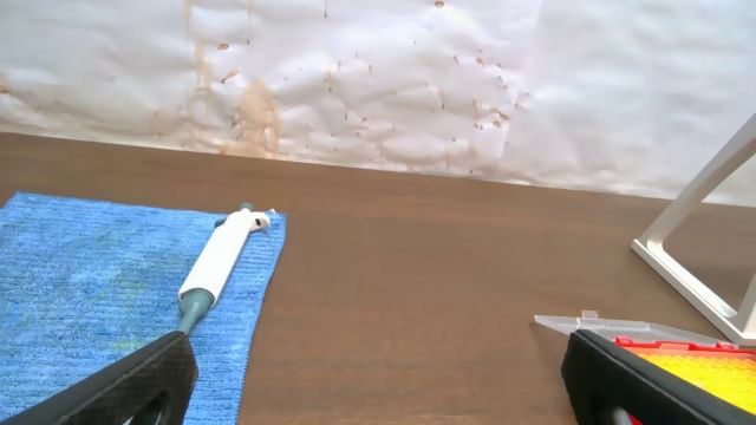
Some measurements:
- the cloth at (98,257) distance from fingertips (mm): 364
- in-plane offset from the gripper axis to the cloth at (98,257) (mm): left by 270 / down by 122
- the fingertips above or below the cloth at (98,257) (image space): below
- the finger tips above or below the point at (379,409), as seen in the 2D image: above
